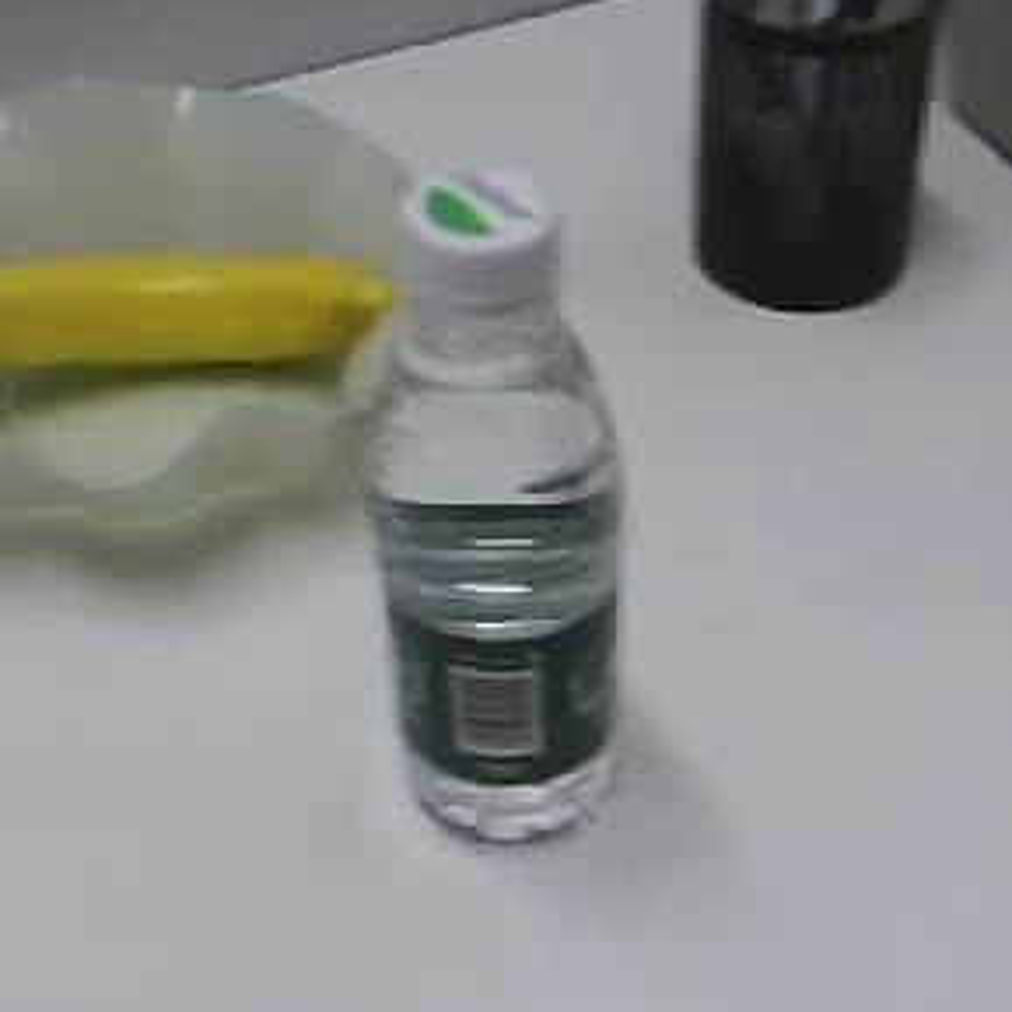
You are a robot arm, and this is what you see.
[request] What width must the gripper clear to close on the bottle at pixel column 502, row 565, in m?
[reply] 0.056m wide.
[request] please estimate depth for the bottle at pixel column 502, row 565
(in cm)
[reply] The bottle at pixel column 502, row 565 sits about 37.5cm away.
